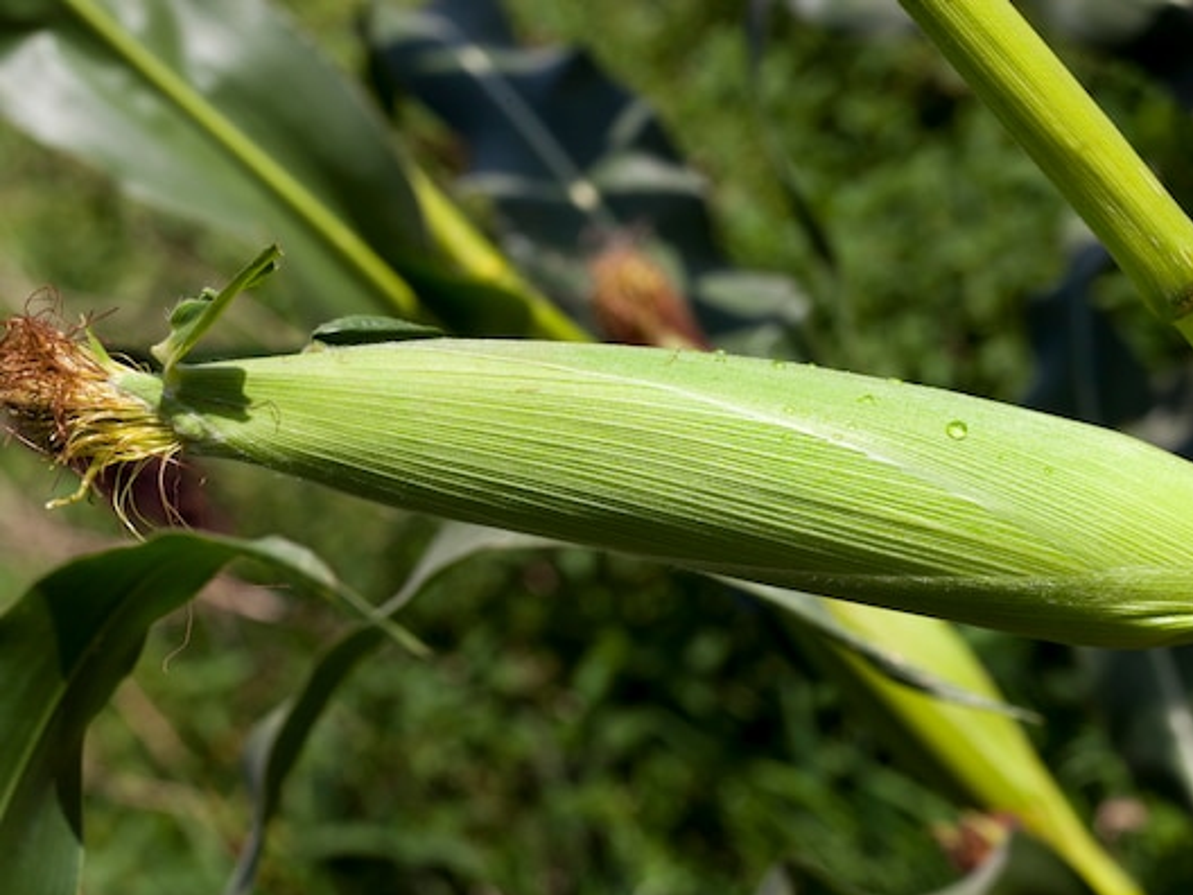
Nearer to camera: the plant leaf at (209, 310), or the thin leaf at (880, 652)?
The plant leaf
